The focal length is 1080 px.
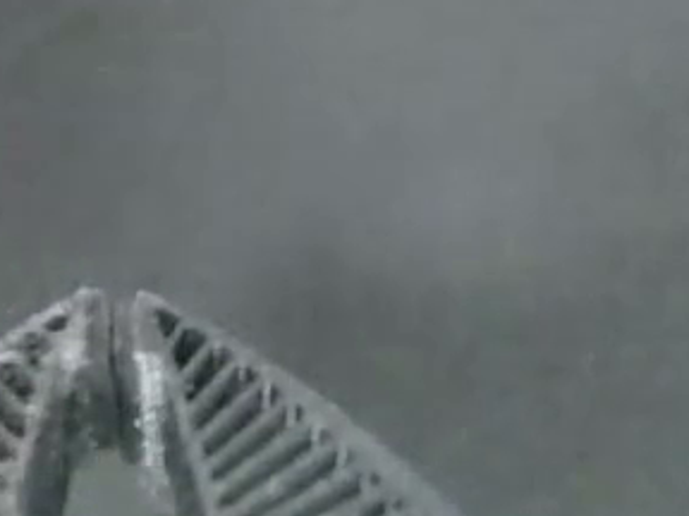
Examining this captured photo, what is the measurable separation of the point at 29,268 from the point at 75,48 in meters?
0.036

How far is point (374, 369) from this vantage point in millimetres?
182

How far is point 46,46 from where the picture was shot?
0.551 ft

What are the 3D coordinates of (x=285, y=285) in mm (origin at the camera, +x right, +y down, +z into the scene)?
(-10, 5, 178)

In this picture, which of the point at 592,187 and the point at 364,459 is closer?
the point at 364,459

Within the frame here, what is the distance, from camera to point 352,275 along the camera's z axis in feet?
0.595

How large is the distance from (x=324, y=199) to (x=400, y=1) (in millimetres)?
37

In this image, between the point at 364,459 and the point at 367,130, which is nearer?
the point at 364,459

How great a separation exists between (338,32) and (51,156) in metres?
0.053

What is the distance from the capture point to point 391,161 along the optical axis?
0.184 meters

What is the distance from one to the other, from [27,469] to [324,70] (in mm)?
100

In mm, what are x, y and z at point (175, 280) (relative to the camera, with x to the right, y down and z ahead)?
(-27, 4, 173)

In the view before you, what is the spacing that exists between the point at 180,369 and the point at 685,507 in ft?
0.363

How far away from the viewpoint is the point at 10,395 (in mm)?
110

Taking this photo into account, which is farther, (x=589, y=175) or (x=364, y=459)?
(x=589, y=175)

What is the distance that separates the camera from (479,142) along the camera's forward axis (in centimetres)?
18.9

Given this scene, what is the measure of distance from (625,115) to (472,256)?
3.8cm

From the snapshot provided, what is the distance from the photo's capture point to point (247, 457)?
106 millimetres

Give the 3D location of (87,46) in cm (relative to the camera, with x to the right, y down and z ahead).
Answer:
(-4.1, -3.4, 17.0)

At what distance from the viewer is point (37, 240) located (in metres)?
0.167

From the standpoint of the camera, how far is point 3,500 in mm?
95
